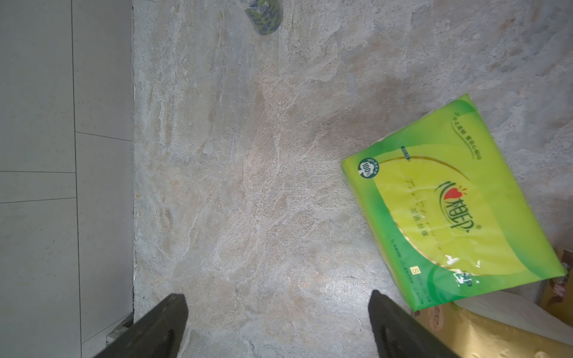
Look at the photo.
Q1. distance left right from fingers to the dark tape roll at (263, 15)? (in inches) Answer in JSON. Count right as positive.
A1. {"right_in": -0.7}

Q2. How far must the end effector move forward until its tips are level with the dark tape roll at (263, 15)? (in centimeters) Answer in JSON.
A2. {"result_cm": 21.2}

